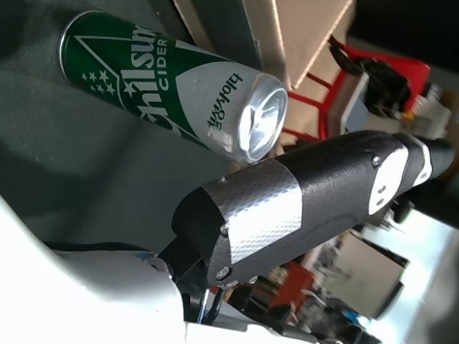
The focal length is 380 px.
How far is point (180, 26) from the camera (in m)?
0.31
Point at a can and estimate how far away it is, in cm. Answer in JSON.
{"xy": [178, 94], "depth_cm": 20.2}
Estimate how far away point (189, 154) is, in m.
0.42
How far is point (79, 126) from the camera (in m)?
0.27
